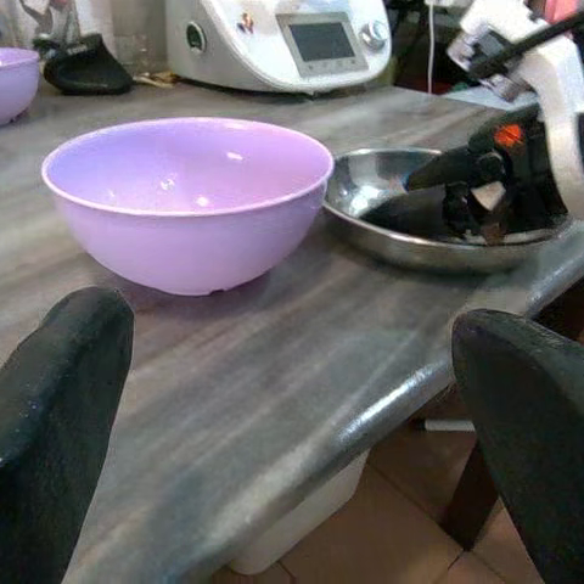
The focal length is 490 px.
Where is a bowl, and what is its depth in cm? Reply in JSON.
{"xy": [187, 196], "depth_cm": 30.5}
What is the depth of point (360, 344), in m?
0.224
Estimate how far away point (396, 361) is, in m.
0.215
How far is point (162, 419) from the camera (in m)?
0.186
